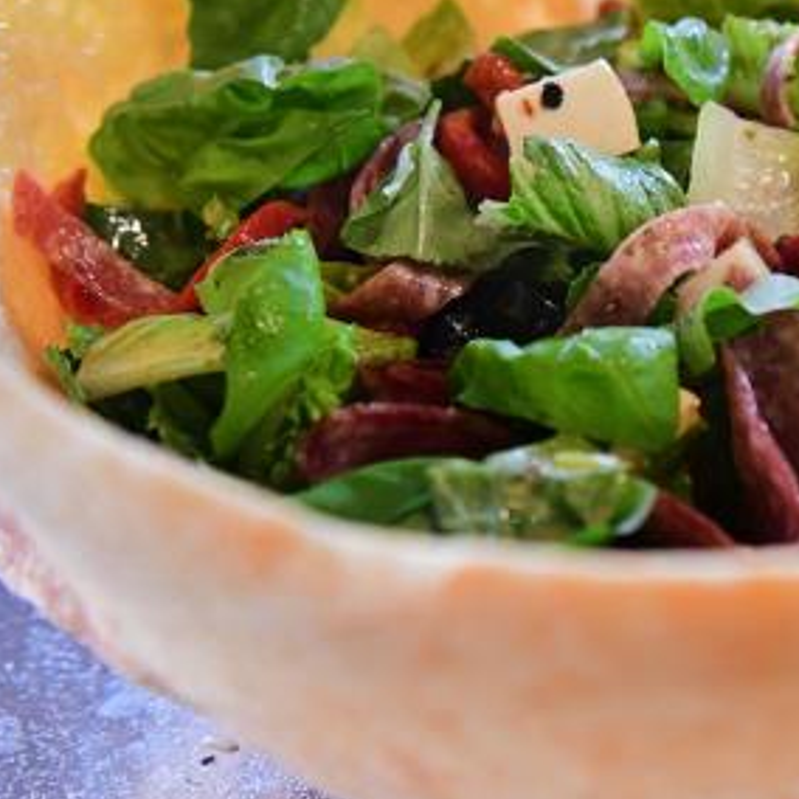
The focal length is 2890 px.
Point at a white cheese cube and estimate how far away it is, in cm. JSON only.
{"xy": [572, 111], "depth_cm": 43.5}
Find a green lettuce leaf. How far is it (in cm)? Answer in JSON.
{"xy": [496, 493], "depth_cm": 34.7}
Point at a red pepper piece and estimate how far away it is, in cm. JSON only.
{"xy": [85, 260], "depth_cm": 42.4}
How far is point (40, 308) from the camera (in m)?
0.42
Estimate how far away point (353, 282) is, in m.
0.42
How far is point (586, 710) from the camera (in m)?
0.30
